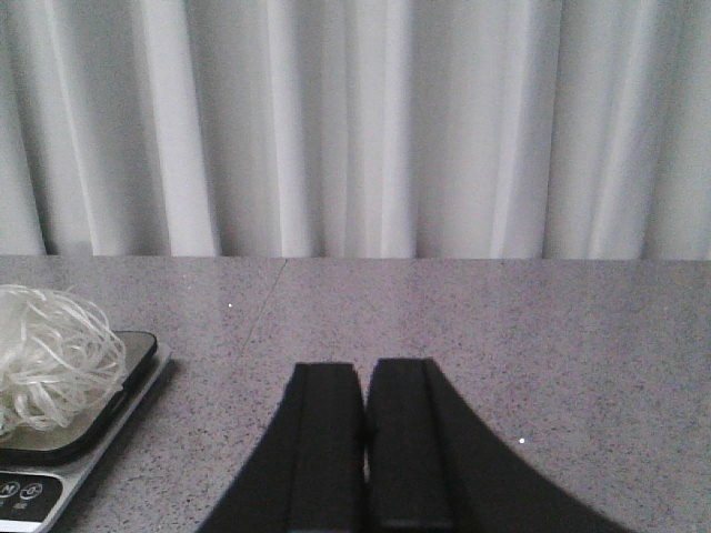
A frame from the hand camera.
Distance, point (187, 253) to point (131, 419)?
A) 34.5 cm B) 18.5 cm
A
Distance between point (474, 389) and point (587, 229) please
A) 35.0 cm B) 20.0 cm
A
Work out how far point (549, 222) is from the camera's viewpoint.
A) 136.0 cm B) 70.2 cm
B
